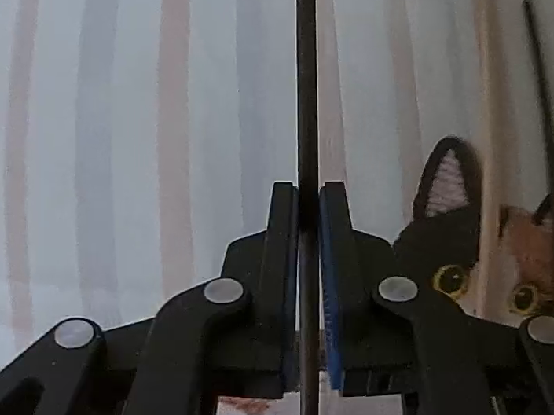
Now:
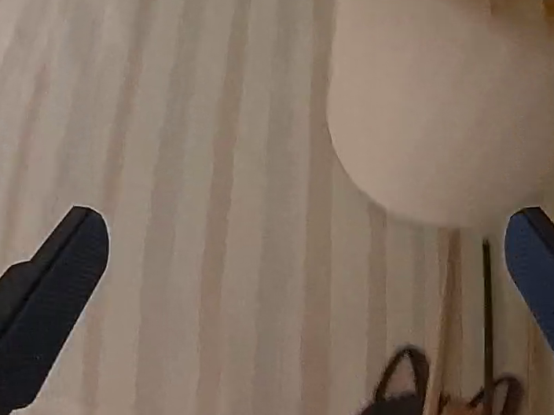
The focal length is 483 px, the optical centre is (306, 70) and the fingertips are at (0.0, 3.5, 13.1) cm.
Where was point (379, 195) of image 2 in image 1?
out of view
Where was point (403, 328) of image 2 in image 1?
[441, 115]
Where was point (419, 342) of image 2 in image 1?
[463, 132]
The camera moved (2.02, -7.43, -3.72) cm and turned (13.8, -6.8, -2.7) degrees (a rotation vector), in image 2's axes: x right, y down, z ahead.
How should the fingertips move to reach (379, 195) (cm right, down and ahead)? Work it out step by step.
Same point in image 1: out of view, so can't triangulate
Depth by eye ~ 27.6 cm
Right of the camera ~ 4.3 cm
Down from the camera ~ 7.4 cm
From the fingertips = (right, down, depth) - fingertips = (4.3, 7.4, 27.6) - (0.0, 3.5, 13.1) = (4.3, 3.9, 14.5) cm
Would the fingertips close on that exact spot? no
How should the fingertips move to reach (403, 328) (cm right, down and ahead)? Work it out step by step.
Same point in image 1: (441, 115)
Lens distortion: too large to triangulate
Depth by eye ~ 25.9 cm
Right of the camera ~ 5.9 cm
Down from the camera ~ 15.7 cm
From the fingertips = (right, down, depth) - fingertips = (5.9, 15.7, 25.9) - (0.0, 3.5, 13.1) = (5.9, 12.2, 12.8) cm
Would the fingertips close on that exact spot? no
